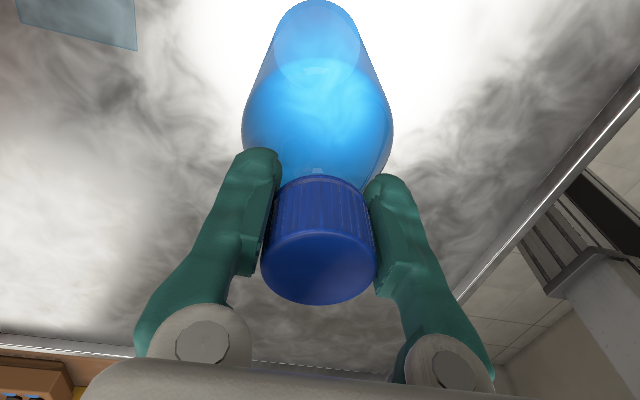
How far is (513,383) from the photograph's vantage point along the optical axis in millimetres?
2502

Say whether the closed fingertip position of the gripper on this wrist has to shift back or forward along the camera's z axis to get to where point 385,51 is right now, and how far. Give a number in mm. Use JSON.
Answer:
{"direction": "forward", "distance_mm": 238}

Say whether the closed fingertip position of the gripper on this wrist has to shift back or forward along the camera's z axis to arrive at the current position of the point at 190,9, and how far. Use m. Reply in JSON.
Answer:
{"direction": "forward", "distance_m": 0.210}

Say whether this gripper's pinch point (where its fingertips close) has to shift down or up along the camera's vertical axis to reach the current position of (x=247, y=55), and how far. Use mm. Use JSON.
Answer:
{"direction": "up", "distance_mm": 150}

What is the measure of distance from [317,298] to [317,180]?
37 mm

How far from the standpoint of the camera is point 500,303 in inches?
83.55

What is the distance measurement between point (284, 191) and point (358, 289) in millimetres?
38

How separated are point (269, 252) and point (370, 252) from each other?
0.027 meters

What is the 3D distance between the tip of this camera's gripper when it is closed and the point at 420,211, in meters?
0.409

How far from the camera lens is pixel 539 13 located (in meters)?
0.340

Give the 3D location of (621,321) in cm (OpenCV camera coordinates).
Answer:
(40.0, 16.1, 44.8)

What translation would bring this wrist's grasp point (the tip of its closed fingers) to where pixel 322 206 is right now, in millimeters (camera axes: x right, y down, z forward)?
(0, 6, -29)

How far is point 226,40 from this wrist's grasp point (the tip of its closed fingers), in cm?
29.6

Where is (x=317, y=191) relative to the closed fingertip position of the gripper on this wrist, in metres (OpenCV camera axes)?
(-0.001, 0.002, -0.023)

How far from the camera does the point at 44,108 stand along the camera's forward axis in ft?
1.296

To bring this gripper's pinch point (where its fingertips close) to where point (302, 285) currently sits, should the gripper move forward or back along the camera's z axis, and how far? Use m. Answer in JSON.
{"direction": "back", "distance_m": 0.022}

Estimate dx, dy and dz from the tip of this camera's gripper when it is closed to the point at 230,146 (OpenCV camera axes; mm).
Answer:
(-114, -64, 307)

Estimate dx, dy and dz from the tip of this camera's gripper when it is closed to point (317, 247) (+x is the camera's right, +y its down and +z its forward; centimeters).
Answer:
(-0.1, 1.7, -3.2)

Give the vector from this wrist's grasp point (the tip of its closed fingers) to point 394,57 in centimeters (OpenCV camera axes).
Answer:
(8.0, -14.9, 24.2)

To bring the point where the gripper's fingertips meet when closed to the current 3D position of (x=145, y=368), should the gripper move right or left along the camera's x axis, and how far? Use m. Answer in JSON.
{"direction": "left", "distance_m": 0.022}
